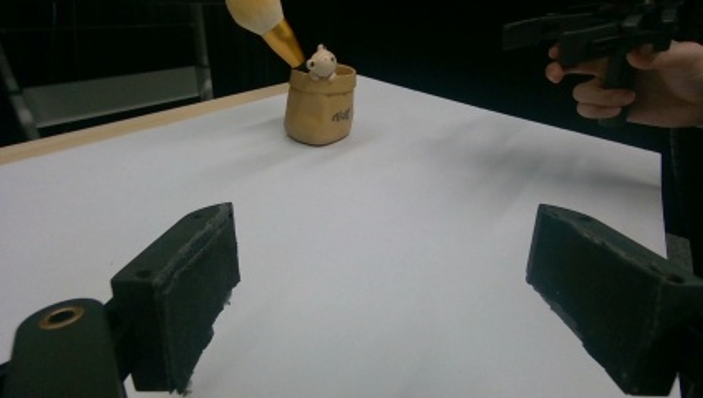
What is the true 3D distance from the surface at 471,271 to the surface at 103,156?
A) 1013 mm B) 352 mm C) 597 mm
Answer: B
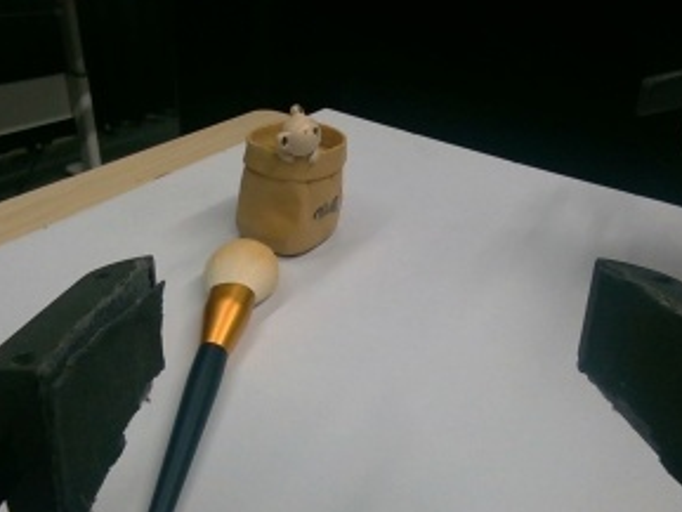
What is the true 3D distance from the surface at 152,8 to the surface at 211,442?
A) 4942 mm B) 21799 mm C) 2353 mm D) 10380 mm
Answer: C
